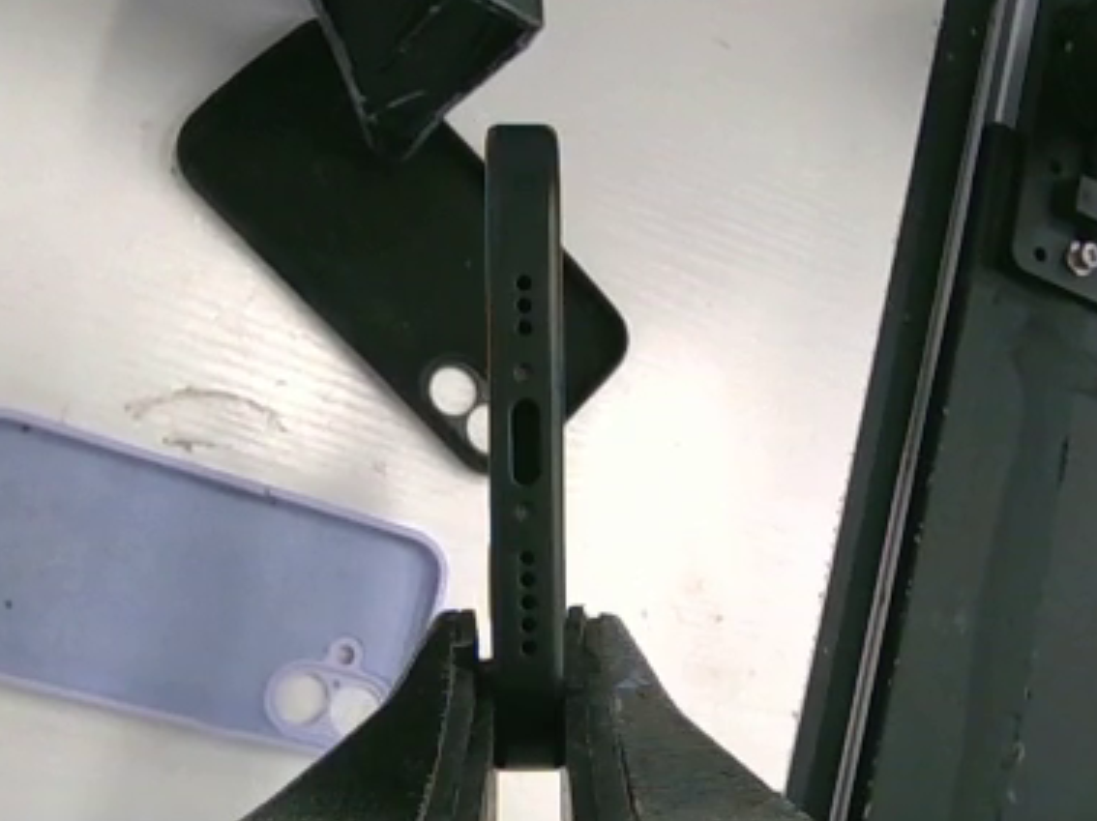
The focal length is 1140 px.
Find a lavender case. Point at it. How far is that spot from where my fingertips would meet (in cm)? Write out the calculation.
Where the fingertips would meet: pixel (545, 639), depth: about 14.9 cm
Lavender case: pixel (94, 570), depth: about 33.2 cm
Ahead = object depth - fingertip depth = 33.2 - 14.9 = 18.3 cm
Right of the fingertips: about -13.2 cm
Down from the fingertips: about 0.2 cm
Distance = sqrt(ahead^2 + right^2 + down^2) = sqrt(18.3^2 + (-13.2)^2 + 0.2^2) = 22.6 cm
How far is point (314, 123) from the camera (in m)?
0.37
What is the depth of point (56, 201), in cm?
34.1
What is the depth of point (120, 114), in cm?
34.9
